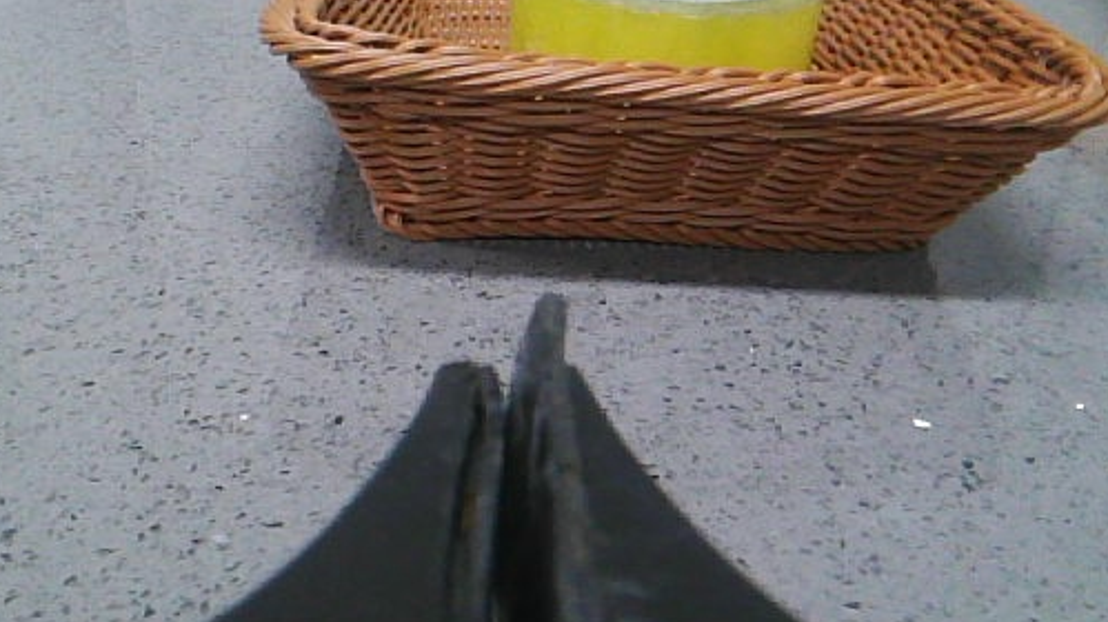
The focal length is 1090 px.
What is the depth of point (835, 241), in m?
0.331
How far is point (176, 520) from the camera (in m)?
0.215
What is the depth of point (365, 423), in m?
0.246
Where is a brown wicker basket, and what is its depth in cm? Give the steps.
Pixel: (474, 136)
Opposite edges: (267, 43), (1106, 66)
Size in the image = sqrt((1106 - 267)**2 + (66 - 43)**2) = 839 px
Physical size ~ 23.2 cm
Depth = focal length * physical size / size in the image = 1090 * 23.2 / 839 = 30.1 cm
